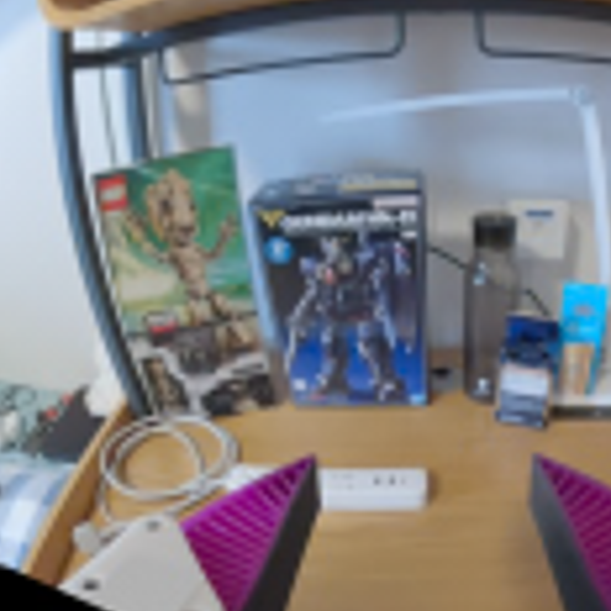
Looking at pixel <313, 2> and pixel <118, 455>, what sits nearer the lens is pixel <313, 2>.
A straight line from pixel <497, 350> to pixel <118, 455> would be 21.1 inches long.
Between pixel <345, 202> and pixel <424, 123>, the one lying at greater depth is pixel <424, 123>.
The z-distance from the camera to pixel <392, 260> is 19.9 inches.
Of the two, pixel <497, 350> and pixel <134, 371>, the farther is pixel <134, 371>.
In the real scene, pixel <392, 260> and pixel <134, 371> are separated by 15.6 inches, point to point.
